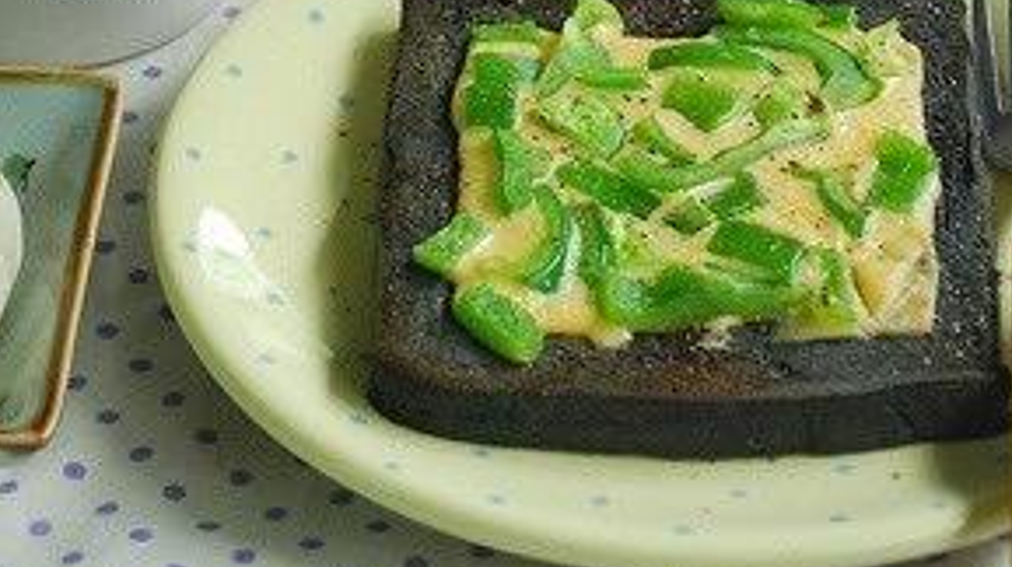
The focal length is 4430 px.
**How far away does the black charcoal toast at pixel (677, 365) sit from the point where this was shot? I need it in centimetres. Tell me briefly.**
The distance from the camera to the black charcoal toast at pixel (677, 365) is 79.3 cm.

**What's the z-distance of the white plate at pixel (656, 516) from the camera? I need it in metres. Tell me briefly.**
The distance between the lens and the white plate at pixel (656, 516) is 0.781 m.

